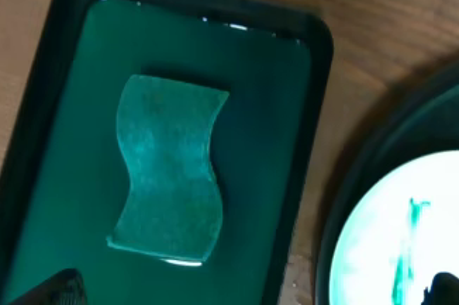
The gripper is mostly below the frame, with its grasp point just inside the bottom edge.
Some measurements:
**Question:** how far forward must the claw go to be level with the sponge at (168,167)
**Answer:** Along where the gripper points, the separation between its tips and the sponge at (168,167) is 18.2 cm.

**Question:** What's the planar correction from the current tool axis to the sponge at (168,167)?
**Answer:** To line the gripper up with the sponge at (168,167) in its own frame, it should move 5.6 cm to the left and 7.5 cm down.

